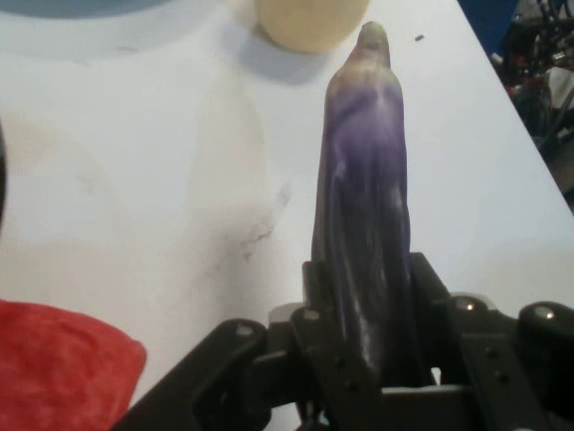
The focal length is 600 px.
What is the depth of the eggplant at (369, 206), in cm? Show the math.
Actual size ≈ 2.6 cm
Edge pixels: (316, 211), (406, 203)
Size in the image = sqrt((406 - 316)^2 + (211 - 203)^2) = 90 px
Depth = focal length * actual size / size in the image = 600 * 2.6 / 90 = 17.3 cm
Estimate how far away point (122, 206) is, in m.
0.289
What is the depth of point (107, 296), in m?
0.266
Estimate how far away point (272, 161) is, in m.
0.324
